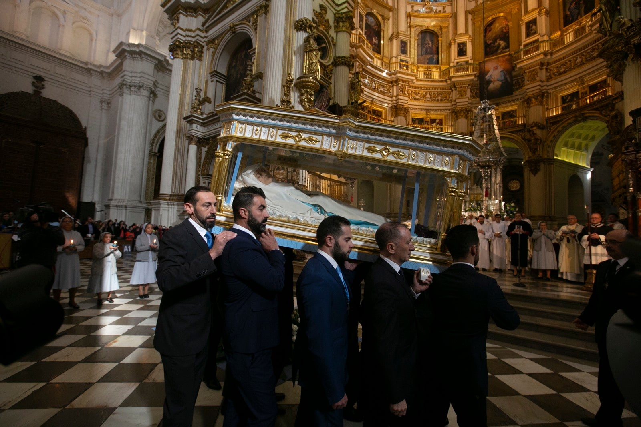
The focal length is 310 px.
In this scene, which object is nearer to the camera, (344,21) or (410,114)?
(344,21)

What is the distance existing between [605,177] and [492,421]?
20508mm

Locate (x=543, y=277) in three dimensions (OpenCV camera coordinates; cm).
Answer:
(536, 154, 755)

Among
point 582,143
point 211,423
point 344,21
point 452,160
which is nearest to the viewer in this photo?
point 211,423

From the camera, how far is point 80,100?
1723cm

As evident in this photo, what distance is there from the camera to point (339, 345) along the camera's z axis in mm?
1611

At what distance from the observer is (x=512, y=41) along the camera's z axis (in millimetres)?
16547

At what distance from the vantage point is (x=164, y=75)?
699 inches

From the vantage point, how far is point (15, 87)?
1477cm

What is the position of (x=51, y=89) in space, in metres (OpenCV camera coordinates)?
(-13.68, -6.35, 15.98)

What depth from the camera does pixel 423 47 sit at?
18594 mm

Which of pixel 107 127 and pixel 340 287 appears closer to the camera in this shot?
pixel 340 287

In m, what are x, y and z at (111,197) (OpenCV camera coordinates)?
(-10.23, -0.79, 15.40)

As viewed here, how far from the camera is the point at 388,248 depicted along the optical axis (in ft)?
5.84

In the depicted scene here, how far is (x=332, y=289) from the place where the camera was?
163 cm

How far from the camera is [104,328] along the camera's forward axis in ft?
13.4

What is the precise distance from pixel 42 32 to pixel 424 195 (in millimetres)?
21607

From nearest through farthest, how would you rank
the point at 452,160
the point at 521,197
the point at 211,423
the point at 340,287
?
the point at 340,287 < the point at 211,423 < the point at 452,160 < the point at 521,197

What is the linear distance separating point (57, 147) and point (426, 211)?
19.3m

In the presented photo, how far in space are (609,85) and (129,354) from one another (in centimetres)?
1701

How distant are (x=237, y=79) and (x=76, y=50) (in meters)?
12.4

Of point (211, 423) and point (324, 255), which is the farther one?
point (211, 423)

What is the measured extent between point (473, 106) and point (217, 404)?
18772 mm
